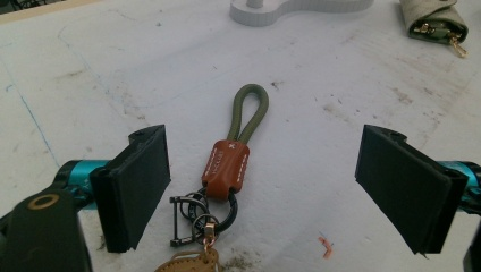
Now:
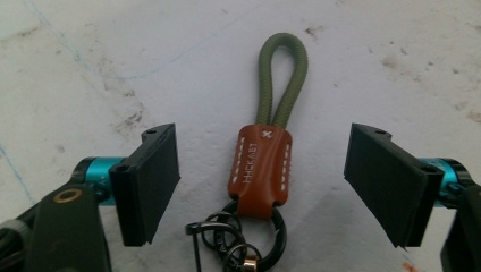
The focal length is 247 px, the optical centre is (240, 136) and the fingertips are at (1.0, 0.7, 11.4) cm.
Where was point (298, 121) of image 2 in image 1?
[258, 142]
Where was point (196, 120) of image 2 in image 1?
[186, 137]
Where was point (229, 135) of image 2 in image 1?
[208, 148]
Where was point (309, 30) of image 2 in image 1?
[273, 83]
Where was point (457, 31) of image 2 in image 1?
[379, 90]
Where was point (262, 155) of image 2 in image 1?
[227, 158]
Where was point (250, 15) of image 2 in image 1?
[232, 71]
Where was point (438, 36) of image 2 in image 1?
[365, 93]
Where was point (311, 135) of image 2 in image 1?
[265, 152]
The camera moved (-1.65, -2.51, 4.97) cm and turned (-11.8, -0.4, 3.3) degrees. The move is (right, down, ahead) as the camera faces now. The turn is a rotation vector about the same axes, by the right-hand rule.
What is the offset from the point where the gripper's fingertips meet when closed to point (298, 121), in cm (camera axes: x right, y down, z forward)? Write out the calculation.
In image 1: (258, 142)
Lens distortion: small
Corrected for the turn = (258, 142) rotated by (11.8, 0.4, -3.3) degrees = (259, 90)
Shift in x = 259 - 298 = -39 px
Pixels from centre = 259 - 240 = 19 px
Depth = (focal length × move right - pixels from centre × move ahead) / shift = (247 × (-1.65) - 19 × 4.97) / (-39) = (-407.55 - 94.43) / (-39) = -501.98 / (-39) = 12.9 cm
Right of the camera = (x - centre x) × depth / focal length = (298 - 240) × 12.9 / 247 = 3.0 cm
Down from the camera = (y - centre y) × depth / focal length = (121 - 136) × 12.9 / 247 = -0.8 cm
Offset = (right, down, depth) - fingertips = (3.0, -0.8, 12.9) - (1.0, 0.7, 11.4) = (2.0, -1.5, 1.5) cm
Would the fingertips close on that exact spot? no
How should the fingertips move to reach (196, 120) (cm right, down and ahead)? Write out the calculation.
In image 1: (186, 137)
Lens distortion: small
Corrected for the turn = (186, 137) rotated by (11.8, 0.4, -3.3) degrees = (185, 89)
Shift in y = 89 - 120 = -31 px
Pixels from centre = 89 - 136 = -47 px
Depth = (focal length × move down - pixels from centre × move ahead) / shift = (247 × (-2.51) - (-47) × 4.97) / (-31) = (-619.97 - (-233.59)) / (-31) = -386.38 / (-31) = 12.5 cm
Right of the camera = (x - centre x) × depth / focal length = (196 - 240) × 12.5 / 247 = -2.2 cm
Down from the camera = (y - centre y) × depth / focal length = (120 - 136) × 12.5 / 247 = -0.8 cm
Offset = (right, down, depth) - fingertips = (-2.2, -0.8, 12.5) - (1.0, 0.7, 11.4) = (-3.2, -1.5, 1.1) cm
Would the fingertips close on that exact spot? no
